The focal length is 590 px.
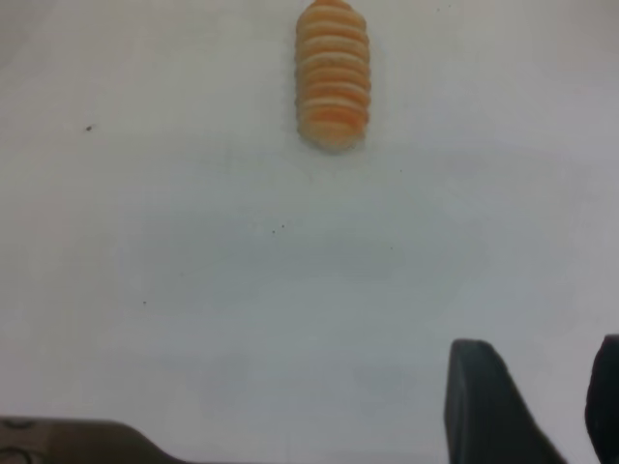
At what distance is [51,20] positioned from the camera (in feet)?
1.869

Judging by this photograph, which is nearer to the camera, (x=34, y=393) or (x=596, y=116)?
(x=34, y=393)

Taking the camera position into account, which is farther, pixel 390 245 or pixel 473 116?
pixel 473 116

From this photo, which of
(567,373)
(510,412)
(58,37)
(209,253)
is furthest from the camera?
(58,37)

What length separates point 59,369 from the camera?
0.429 metres

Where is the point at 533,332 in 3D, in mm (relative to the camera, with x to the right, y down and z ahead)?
(167, 70, 432)

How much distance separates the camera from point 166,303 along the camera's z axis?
44.8 centimetres

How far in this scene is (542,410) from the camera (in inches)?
16.11

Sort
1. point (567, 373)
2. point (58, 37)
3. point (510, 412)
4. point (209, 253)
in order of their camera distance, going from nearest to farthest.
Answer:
1. point (510, 412)
2. point (567, 373)
3. point (209, 253)
4. point (58, 37)

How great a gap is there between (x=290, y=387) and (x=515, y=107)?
12.13 inches

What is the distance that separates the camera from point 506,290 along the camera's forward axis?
44.6cm

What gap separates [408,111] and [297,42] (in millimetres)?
116

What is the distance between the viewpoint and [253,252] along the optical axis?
0.463 metres

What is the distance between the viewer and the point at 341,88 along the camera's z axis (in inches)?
18.80

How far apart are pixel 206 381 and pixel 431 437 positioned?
0.161 m

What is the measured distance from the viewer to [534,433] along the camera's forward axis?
0.091 metres

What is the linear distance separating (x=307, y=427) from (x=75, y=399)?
0.164 metres

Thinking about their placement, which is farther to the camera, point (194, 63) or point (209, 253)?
point (194, 63)

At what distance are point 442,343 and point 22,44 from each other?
1.525 ft

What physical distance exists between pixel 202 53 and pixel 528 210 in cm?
32.0

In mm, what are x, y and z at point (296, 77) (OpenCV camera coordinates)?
(-7, -139, 514)

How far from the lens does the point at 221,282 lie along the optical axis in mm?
453

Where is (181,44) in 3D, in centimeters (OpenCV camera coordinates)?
(-11.5, -18.0, 55.3)
